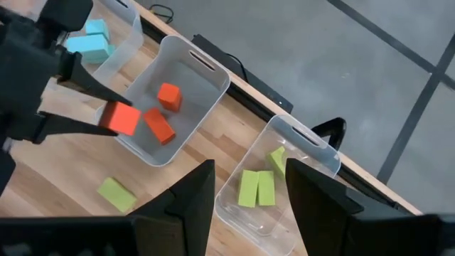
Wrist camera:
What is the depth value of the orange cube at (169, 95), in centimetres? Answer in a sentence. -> From where the picture was taken, the orange cube at (169, 95) is about 39.1 centimetres away.
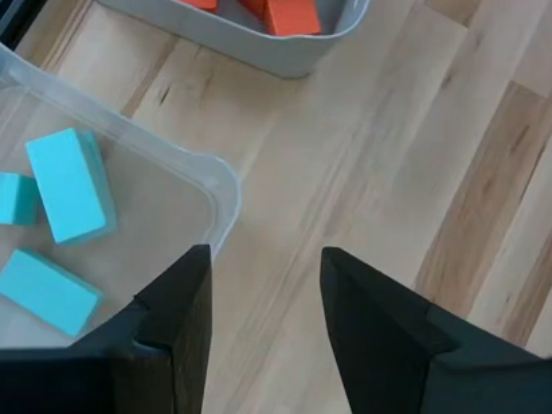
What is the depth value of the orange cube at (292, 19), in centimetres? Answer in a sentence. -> From where the picture was taken, the orange cube at (292, 19) is about 27.7 centimetres away.
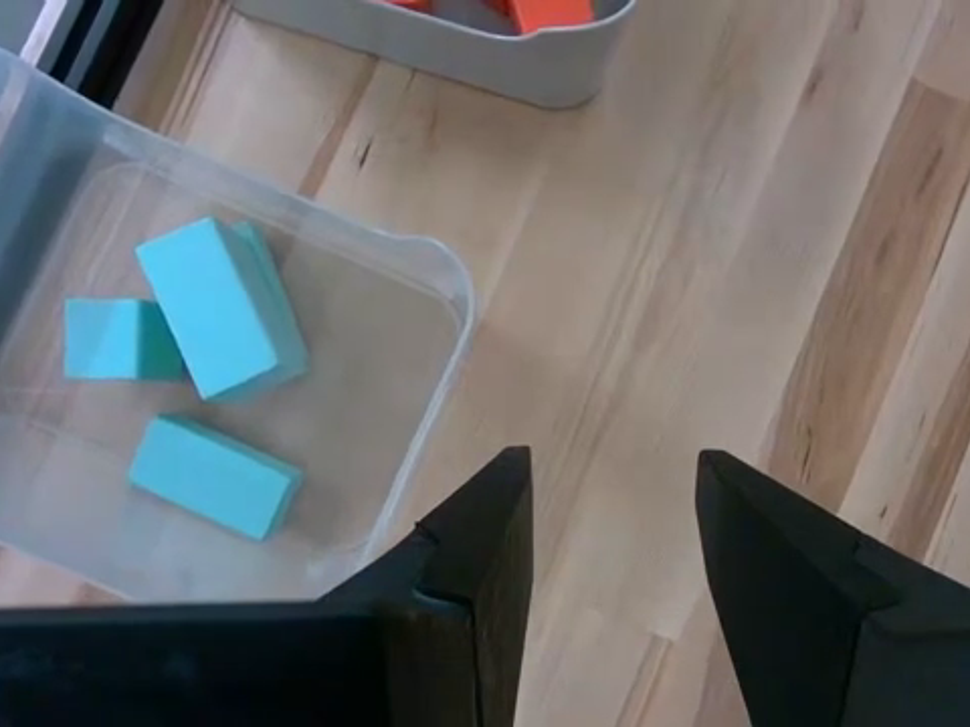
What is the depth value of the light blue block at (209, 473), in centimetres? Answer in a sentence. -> From where the picture was taken, the light blue block at (209, 473) is about 25.8 centimetres away.
